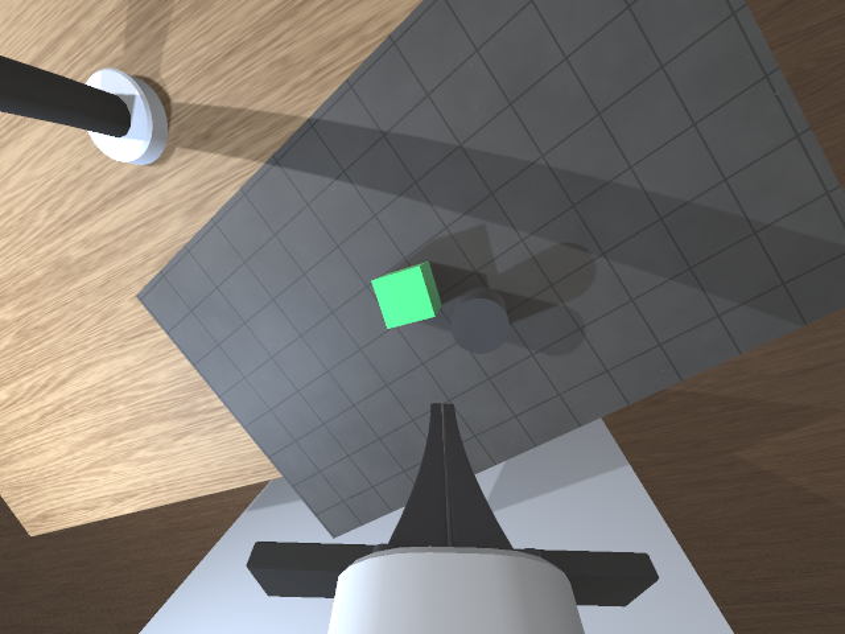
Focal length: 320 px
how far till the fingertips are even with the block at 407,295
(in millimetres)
~171 millimetres
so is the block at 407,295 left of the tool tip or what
yes
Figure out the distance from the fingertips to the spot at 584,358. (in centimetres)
~25.8 centimetres
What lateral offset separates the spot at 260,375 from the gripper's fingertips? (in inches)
left by 8.8 inches
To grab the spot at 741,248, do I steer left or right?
right
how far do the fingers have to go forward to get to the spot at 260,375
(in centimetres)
~20.9 centimetres
